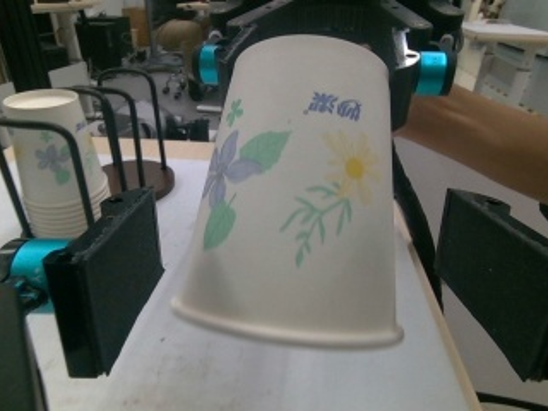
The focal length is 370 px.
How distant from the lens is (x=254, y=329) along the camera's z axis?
9.6 cm

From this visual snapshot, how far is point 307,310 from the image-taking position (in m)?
0.096

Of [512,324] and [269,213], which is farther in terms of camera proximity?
[269,213]

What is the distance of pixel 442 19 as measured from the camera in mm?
163

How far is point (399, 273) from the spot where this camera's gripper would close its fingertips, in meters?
0.255

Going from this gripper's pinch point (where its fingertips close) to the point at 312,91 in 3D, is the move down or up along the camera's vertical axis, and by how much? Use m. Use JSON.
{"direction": "up", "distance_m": 0.042}

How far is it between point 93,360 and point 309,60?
9.9cm

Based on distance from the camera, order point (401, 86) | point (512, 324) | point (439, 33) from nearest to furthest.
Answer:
point (512, 324)
point (401, 86)
point (439, 33)

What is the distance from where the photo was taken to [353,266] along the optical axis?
0.102m

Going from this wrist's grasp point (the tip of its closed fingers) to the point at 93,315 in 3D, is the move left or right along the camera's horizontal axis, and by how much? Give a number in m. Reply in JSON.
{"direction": "left", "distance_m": 0.038}

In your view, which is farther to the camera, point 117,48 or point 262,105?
point 117,48

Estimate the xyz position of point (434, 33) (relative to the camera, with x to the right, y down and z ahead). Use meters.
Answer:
(0.072, -0.077, 0.167)

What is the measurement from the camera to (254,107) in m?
0.116

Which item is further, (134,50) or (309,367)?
(134,50)

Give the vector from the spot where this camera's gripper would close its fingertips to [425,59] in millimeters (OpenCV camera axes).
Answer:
(49, -61, 23)

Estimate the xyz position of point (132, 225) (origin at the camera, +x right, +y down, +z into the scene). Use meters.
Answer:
(-0.032, 0.005, 0.084)

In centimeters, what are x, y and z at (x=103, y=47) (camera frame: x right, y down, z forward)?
(-128.6, -119.4, 275.8)

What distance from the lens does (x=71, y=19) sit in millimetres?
2522

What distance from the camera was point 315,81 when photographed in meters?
0.115

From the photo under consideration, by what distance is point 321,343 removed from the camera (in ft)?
0.310

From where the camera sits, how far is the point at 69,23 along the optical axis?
2.499 m

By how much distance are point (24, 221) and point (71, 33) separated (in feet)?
9.077

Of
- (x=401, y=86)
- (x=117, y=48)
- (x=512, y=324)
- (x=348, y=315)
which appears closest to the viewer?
(x=512, y=324)

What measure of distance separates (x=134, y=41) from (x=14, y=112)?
340.7cm

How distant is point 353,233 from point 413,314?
0.730ft

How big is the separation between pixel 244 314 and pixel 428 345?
220mm

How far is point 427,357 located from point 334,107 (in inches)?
8.55
